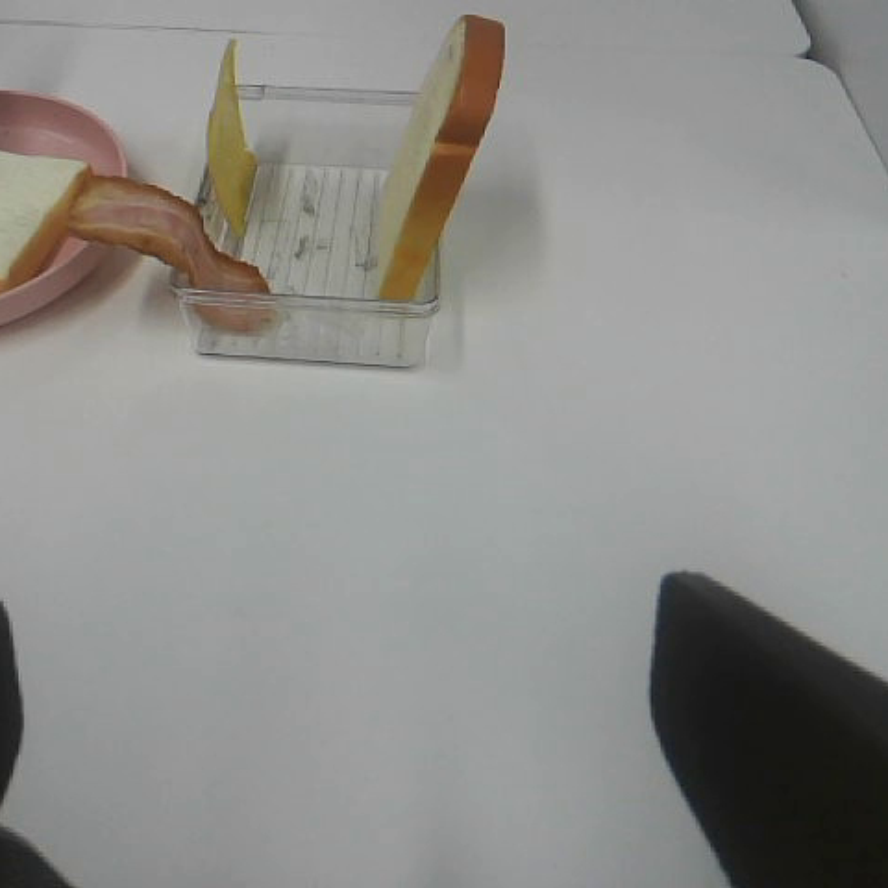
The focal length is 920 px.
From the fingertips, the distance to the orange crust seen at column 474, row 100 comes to 0.335 m.
